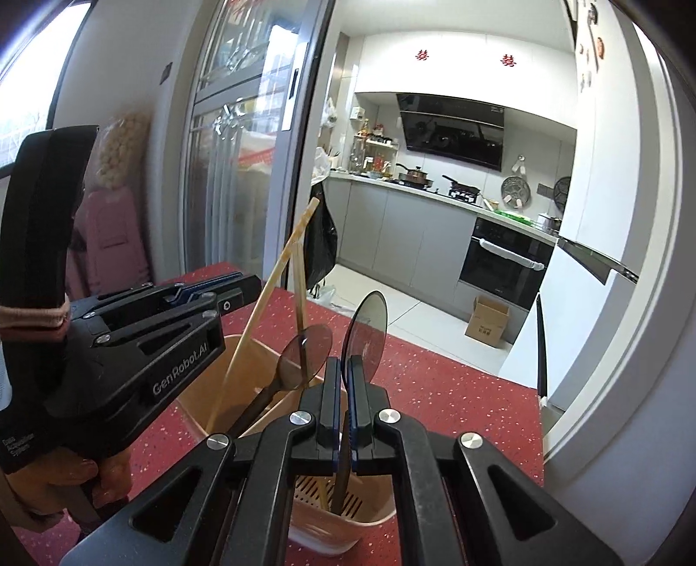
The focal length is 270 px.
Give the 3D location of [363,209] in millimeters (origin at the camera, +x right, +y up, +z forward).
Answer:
(177, 692, 2025)

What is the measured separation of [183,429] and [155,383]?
221 mm

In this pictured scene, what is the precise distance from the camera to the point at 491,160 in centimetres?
168.5

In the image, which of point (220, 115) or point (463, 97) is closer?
point (220, 115)

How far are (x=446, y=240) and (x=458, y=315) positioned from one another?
52.5 centimetres

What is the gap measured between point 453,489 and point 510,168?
7.549 ft

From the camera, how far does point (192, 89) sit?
694 millimetres

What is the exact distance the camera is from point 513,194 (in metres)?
1.668

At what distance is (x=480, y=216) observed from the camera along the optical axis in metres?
1.494

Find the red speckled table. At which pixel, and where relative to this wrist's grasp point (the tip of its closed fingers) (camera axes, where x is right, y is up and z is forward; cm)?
[456, 400], offset (16.2, -10.9, 20.6)

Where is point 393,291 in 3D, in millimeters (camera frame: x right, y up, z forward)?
(398, 49, 2009)

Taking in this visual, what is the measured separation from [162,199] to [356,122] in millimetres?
1878

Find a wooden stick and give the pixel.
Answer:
[299, 283]

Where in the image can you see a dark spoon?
(365, 335)

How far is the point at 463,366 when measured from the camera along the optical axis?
16.23 inches

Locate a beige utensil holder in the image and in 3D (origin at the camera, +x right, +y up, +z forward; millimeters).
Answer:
(255,364), at (-63, -50, 188)

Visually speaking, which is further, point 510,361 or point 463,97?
point 463,97

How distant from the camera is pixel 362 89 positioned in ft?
5.932

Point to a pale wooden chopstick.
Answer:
(282, 257)

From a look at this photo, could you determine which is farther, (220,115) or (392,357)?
(220,115)

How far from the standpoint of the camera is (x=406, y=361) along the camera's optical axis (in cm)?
40.6

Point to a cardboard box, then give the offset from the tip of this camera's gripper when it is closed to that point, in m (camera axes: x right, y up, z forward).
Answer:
[487, 320], offset (0.896, -0.102, 1.343)

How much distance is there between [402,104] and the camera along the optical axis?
5.724ft
